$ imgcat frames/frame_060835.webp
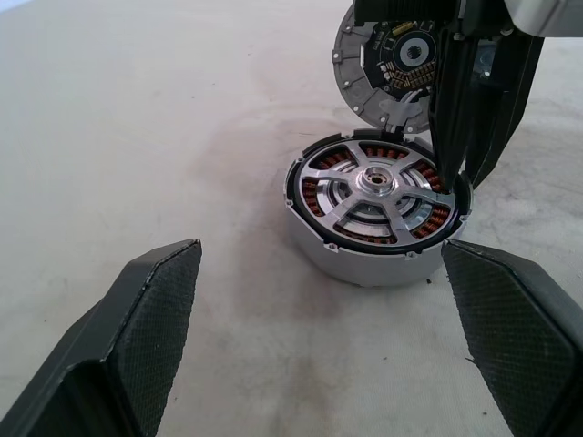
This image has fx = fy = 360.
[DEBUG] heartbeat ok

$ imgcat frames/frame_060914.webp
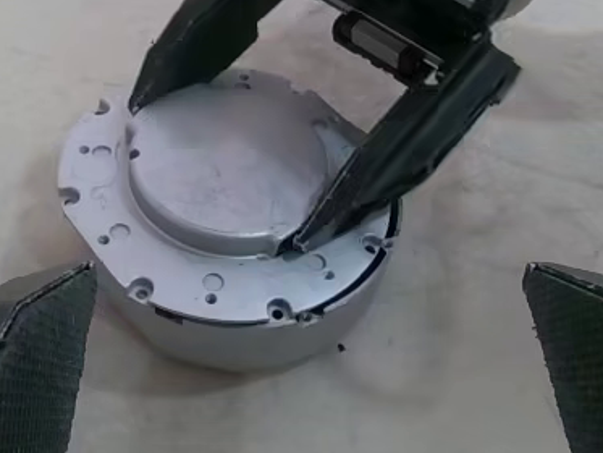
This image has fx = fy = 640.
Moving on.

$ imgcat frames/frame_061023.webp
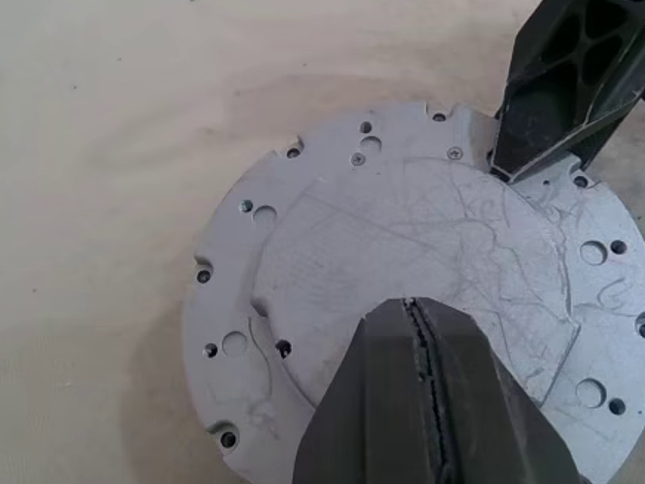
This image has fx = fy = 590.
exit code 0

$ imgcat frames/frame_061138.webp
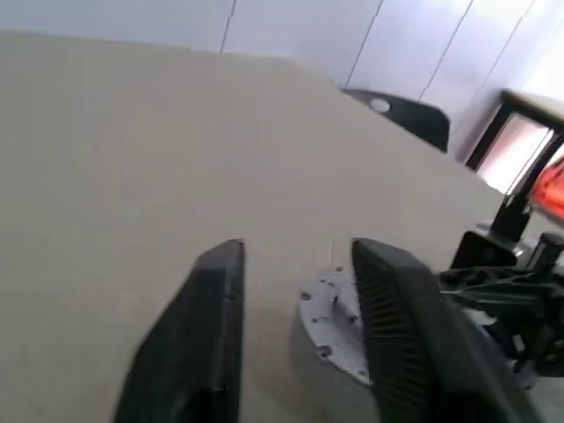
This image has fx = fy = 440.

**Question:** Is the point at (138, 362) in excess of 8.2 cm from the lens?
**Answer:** no

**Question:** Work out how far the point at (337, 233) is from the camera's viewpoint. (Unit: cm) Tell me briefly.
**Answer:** About 35.6 cm from the camera.

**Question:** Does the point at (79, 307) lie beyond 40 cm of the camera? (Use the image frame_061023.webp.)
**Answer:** no

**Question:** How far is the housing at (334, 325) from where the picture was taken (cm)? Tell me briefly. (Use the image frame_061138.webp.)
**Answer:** It's roughly 19.8 cm from the lens.

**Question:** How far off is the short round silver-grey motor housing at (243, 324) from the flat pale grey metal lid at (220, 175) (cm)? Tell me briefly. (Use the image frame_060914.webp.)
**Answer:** I'd say 4.4 cm.

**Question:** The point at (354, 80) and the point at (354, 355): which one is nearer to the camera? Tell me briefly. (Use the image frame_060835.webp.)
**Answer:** The point at (354, 355) is in front.

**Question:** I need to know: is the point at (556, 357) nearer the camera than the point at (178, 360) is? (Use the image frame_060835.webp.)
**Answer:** yes

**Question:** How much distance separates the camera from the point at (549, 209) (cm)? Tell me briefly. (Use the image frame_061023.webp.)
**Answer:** About 11.8 cm.

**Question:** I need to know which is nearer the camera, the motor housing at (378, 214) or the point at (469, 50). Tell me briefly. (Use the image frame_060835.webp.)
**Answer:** That's the point at (469, 50).

